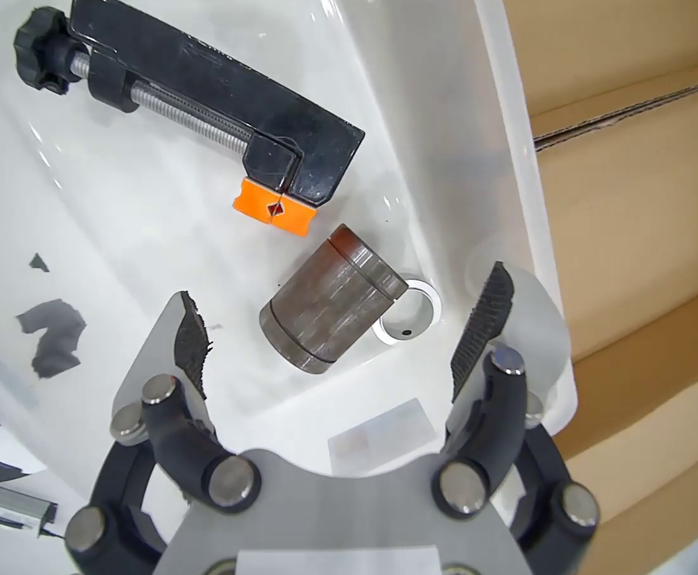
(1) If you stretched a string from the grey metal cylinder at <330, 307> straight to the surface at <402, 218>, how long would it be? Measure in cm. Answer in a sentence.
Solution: Measured point to point, the grey metal cylinder at <330, 307> and the surface at <402, 218> are 7.9 cm apart.
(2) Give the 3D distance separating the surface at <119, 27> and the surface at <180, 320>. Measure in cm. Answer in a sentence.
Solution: The distance separating the surface at <119, 27> and the surface at <180, 320> is roughly 10.0 cm.
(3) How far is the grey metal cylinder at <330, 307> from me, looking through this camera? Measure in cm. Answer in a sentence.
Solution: The range from the camera to the grey metal cylinder at <330, 307> is 15.3 cm.
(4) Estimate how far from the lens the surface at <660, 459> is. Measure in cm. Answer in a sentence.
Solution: The depth of the surface at <660, 459> is 26.0 cm.
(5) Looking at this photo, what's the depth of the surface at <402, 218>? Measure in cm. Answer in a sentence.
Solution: The image puts the surface at <402, 218> at a depth of 19.1 cm.
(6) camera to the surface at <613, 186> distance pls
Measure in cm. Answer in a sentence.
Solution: The distance between the lens and the surface at <613, 186> is 20.6 cm.
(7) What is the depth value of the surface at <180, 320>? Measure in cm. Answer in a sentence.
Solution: The camera sees the surface at <180, 320> at a depth of 10.1 cm.
